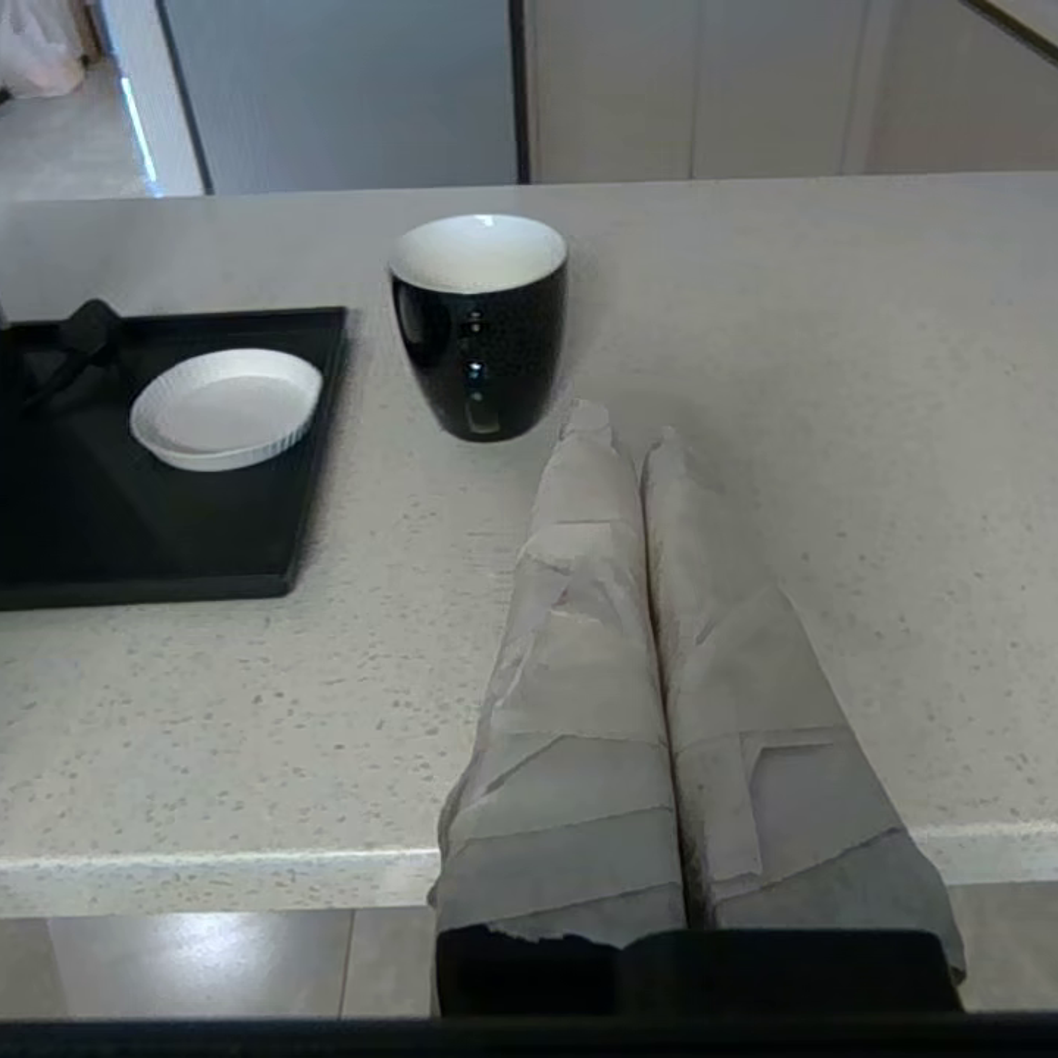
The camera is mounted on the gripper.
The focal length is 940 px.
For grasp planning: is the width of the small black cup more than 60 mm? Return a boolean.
true
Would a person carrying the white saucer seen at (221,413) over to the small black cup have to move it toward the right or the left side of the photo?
right
